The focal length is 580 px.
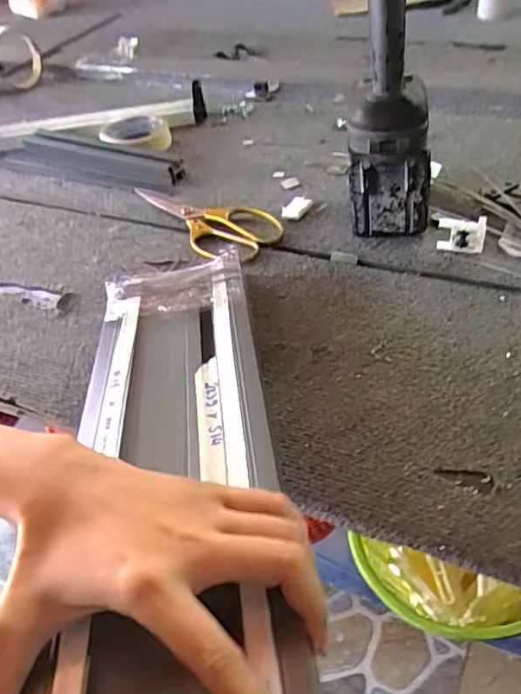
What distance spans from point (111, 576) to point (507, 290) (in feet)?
1.378

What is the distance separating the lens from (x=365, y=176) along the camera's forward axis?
0.547 meters

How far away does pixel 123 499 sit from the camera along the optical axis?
0.862ft

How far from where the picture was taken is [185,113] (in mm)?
891

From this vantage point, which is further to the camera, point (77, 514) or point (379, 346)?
point (379, 346)

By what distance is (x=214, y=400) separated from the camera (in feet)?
1.279

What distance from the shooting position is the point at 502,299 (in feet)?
1.635

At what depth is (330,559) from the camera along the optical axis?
45.65 inches

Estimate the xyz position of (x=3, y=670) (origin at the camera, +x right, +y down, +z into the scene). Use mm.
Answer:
(-100, 128, 229)

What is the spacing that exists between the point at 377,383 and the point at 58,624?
289 mm

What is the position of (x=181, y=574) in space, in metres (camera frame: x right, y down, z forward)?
(-0.031, 0.092, 0.229)

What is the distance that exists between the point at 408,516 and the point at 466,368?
0.471 feet

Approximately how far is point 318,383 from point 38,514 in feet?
0.817

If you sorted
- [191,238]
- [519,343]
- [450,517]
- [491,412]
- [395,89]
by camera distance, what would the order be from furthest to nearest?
1. [191,238]
2. [395,89]
3. [519,343]
4. [491,412]
5. [450,517]

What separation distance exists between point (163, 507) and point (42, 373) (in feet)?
1.005

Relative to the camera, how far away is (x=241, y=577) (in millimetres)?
233

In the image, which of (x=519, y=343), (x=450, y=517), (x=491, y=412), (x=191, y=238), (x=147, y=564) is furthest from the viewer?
(x=191, y=238)

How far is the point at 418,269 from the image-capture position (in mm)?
549

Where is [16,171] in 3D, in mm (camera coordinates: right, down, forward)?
(-325, -234, 844)

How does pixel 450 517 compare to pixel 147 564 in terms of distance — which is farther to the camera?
pixel 450 517

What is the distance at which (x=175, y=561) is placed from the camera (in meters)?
0.232

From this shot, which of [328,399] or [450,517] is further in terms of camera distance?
[328,399]

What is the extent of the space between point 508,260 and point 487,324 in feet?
0.316
